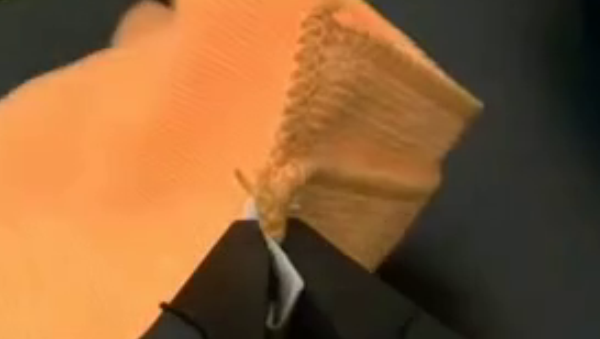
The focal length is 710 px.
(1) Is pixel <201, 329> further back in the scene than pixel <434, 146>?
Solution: no
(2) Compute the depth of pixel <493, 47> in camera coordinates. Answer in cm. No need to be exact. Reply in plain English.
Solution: Approximately 24 cm.
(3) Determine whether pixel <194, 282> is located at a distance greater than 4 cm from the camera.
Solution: yes
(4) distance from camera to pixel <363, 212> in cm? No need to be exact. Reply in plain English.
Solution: Maybe 14 cm.
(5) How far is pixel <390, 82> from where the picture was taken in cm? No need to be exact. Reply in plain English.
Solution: The camera is 13 cm from pixel <390, 82>.
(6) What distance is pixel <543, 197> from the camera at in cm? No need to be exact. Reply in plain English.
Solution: About 20 cm.
